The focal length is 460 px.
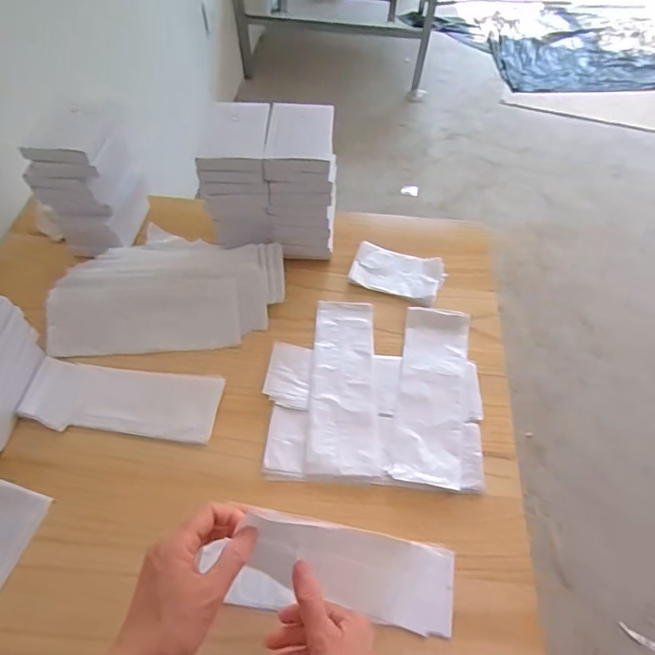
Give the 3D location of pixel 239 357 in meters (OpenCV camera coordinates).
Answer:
(-0.115, 0.039, 0.607)

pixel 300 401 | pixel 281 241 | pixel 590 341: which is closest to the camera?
pixel 300 401

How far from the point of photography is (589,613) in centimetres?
83.1

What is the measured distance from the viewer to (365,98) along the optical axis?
5.587 feet

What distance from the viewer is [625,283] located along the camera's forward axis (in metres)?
1.281

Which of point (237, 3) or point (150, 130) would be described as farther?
point (237, 3)

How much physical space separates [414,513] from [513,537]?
0.104 meters

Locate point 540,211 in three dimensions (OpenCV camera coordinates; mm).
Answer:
(626, -341, 1366)

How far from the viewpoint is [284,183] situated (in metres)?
0.602

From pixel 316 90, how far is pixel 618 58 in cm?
120.2

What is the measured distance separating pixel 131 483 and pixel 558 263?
1180 mm

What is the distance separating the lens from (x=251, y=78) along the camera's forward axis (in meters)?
1.678

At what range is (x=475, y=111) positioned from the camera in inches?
65.87

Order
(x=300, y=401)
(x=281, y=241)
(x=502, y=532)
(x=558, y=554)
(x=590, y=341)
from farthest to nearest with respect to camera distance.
1. (x=590, y=341)
2. (x=558, y=554)
3. (x=281, y=241)
4. (x=300, y=401)
5. (x=502, y=532)

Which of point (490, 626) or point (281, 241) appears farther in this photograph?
point (281, 241)

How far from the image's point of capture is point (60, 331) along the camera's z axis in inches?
23.61

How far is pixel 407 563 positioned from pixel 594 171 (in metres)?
1.459

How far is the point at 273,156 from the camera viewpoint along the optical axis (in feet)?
1.921

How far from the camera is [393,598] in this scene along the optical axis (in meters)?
0.463

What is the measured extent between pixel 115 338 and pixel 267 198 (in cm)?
27.1

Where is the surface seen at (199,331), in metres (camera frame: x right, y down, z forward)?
(-0.172, 0.006, 0.622)

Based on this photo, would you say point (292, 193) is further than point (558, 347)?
No

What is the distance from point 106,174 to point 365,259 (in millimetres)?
372
